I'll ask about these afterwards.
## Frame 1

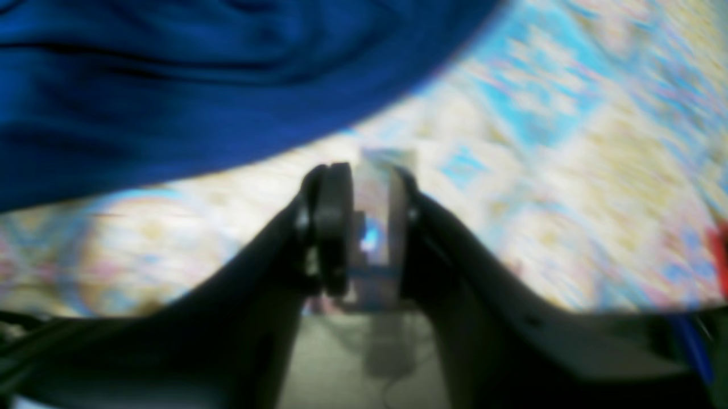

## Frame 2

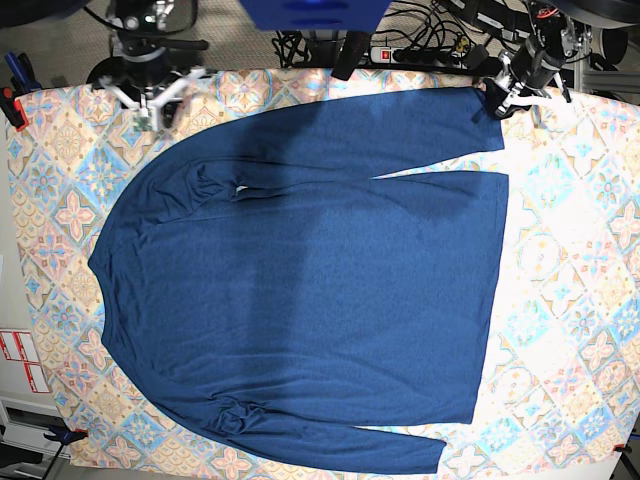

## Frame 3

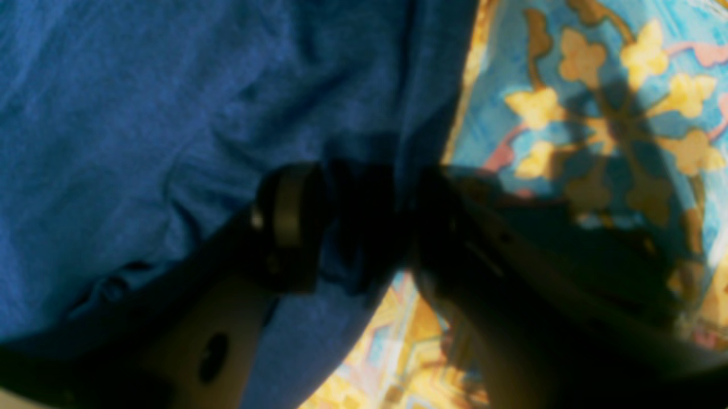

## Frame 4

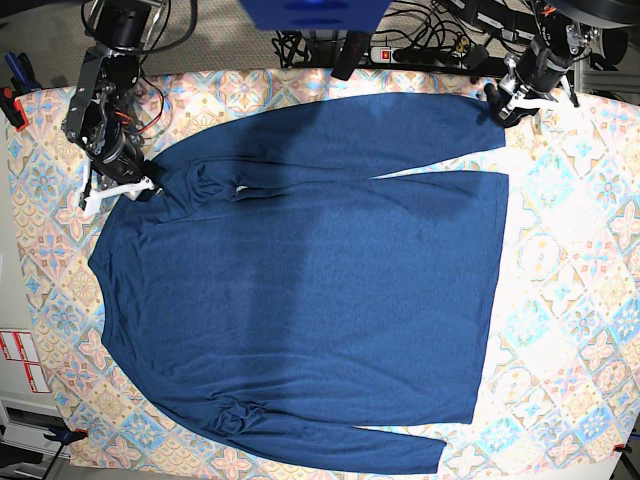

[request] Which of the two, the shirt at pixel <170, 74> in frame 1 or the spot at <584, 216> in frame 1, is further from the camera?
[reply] spot at <584, 216> in frame 1
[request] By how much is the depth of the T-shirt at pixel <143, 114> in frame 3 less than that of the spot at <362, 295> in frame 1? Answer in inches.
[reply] 2.1
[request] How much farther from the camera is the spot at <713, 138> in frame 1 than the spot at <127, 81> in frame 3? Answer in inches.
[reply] 4.1
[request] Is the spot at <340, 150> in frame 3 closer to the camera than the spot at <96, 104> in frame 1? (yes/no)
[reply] Yes.
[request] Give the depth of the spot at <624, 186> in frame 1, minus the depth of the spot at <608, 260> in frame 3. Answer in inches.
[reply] 4.9
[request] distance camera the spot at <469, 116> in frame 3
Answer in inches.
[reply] 4.1
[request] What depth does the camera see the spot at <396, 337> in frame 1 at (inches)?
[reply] 7.7
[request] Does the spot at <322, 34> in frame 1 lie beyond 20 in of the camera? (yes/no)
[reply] No.
